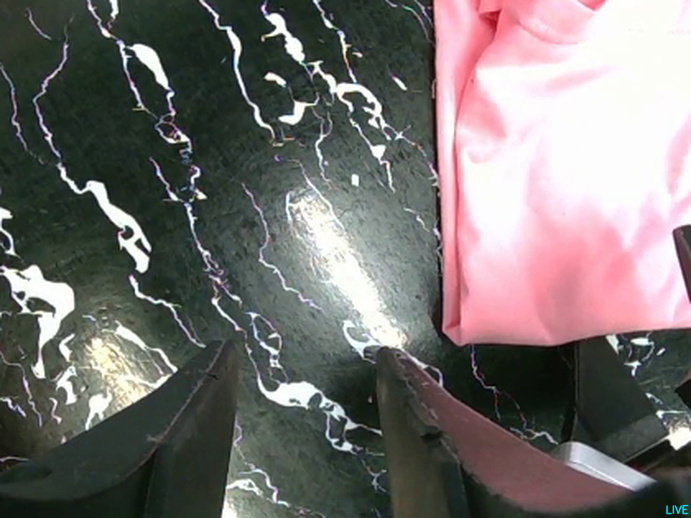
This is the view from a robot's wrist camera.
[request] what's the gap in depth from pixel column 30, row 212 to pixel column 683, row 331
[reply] 105 mm.
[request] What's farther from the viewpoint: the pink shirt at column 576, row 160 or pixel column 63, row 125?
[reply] The pink shirt at column 576, row 160.
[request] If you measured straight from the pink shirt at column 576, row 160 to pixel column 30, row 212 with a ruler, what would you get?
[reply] 296 mm.
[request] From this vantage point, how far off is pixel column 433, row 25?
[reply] 363 mm.
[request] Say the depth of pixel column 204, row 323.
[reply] 335 mm.
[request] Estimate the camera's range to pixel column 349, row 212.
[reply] 354 mm.
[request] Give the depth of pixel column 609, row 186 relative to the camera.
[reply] 377 mm.
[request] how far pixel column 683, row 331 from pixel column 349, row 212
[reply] 233 mm.
